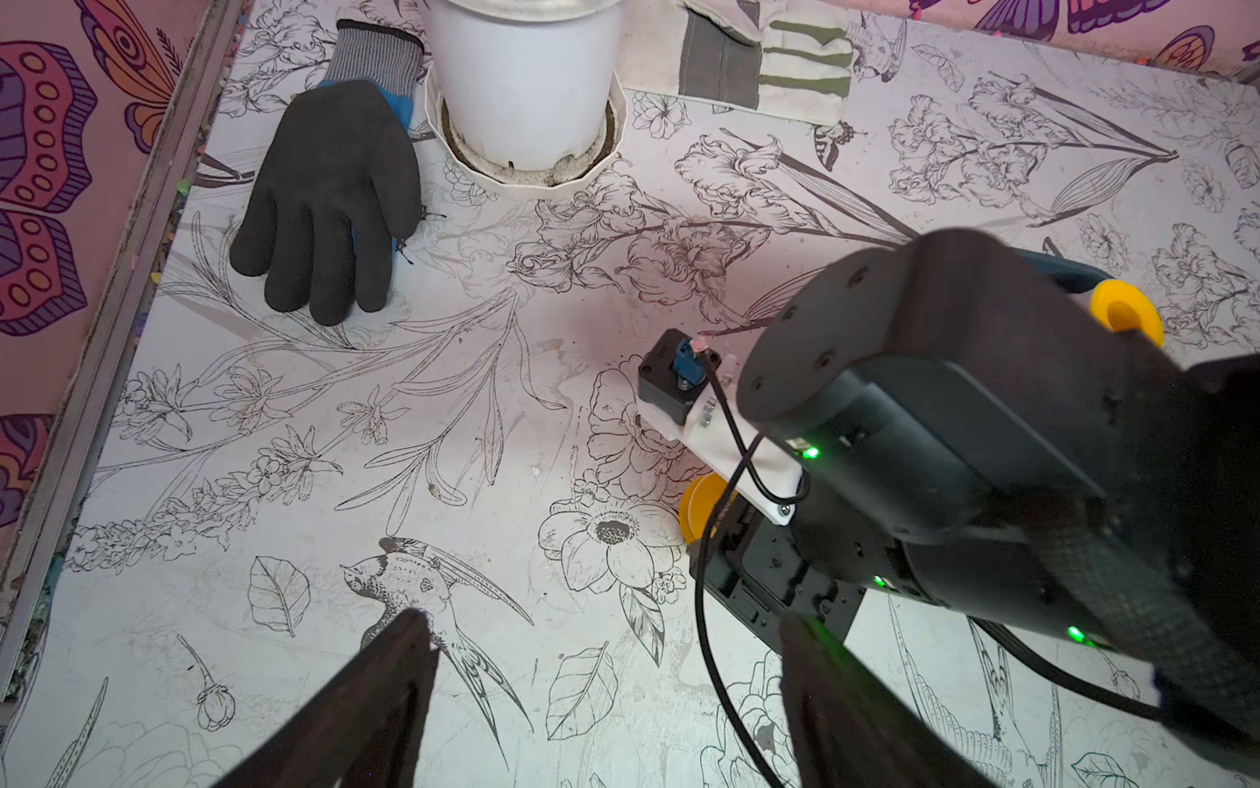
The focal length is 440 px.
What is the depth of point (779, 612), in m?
0.202
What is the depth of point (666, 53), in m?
0.419
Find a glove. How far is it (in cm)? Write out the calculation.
Position in the image: (327, 203)
Edge pixels: (272, 143), (421, 204)
Size in the image = sqrt((421 - 272)**2 + (204 - 143)**2) = 161 px
Real size ~ 11.4 cm
Depth = focal length * real size / size in the image = 440 * 11.4 / 161 = 31.2 cm
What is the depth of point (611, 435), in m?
0.324
